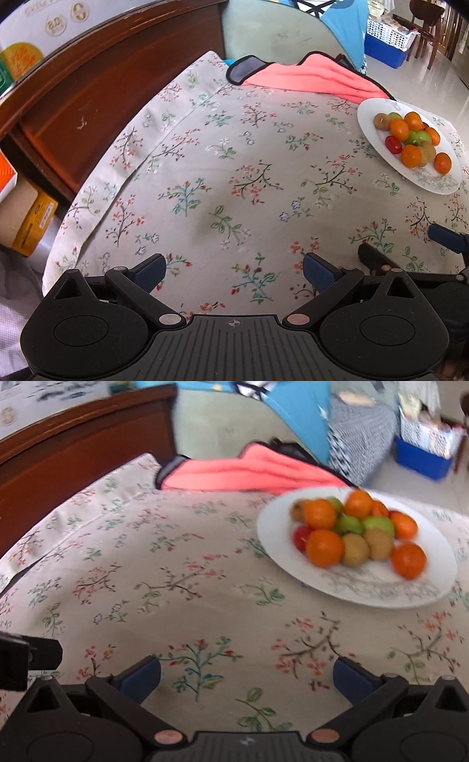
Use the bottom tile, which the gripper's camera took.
[INFO] farther of the surface at (397, 399) and the white plate at (435, 567): the surface at (397, 399)
[INFO] farther one between the surface at (161, 636) and the fruits at (354, 528): the fruits at (354, 528)
[INFO] lens-to-surface at (341, 417) distance: 27 in
[INFO] point-to-point distance the surface at (193, 403)–the fruits at (354, 528): 16 in
